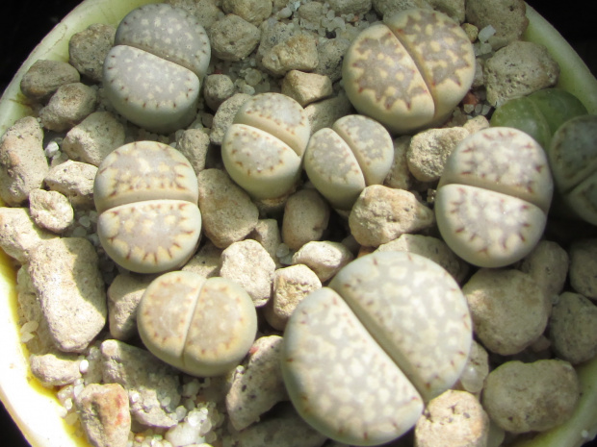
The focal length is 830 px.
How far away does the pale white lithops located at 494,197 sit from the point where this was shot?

11.2 centimetres

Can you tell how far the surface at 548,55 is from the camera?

12.9 centimetres

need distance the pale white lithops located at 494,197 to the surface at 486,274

1.1 centimetres

